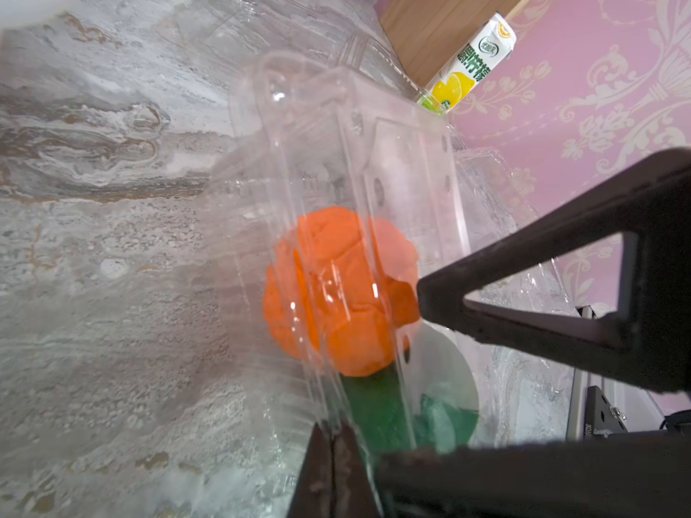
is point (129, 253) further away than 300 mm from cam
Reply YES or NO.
NO.
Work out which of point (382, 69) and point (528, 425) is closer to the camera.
point (528, 425)
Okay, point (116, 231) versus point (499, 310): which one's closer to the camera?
point (499, 310)
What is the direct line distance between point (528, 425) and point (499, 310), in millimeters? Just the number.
262
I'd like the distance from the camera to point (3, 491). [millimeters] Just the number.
98
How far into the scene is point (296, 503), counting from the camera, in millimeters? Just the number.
64
